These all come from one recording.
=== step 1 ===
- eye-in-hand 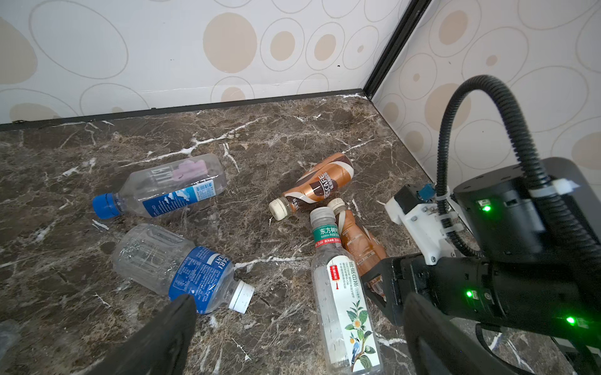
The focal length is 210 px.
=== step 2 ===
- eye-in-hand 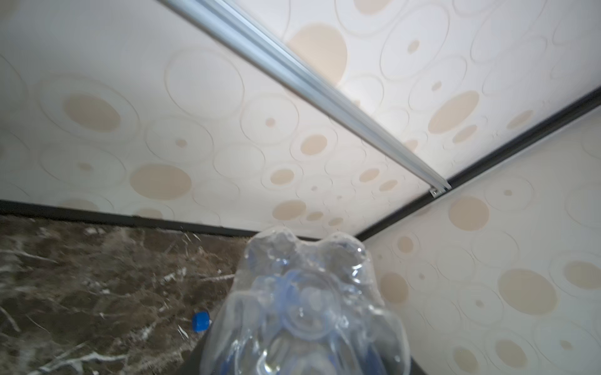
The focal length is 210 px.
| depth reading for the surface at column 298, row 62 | 11.3 inches |
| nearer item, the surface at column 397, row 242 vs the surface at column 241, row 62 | the surface at column 241, row 62 |
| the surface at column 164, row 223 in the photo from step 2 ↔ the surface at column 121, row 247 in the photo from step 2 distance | 3.8 inches |
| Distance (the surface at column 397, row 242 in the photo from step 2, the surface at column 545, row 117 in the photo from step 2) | 21.0 inches |
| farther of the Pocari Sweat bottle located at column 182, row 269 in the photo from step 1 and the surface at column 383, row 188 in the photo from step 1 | the surface at column 383, row 188 in the photo from step 1 |
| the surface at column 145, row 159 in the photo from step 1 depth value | 14.0 inches |
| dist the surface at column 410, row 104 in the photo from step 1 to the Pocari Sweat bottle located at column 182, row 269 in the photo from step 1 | 25.3 inches |
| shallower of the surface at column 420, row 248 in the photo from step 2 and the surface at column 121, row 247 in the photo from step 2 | the surface at column 121, row 247 in the photo from step 2 |
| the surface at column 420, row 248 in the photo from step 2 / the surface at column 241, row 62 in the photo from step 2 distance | 30.9 inches |
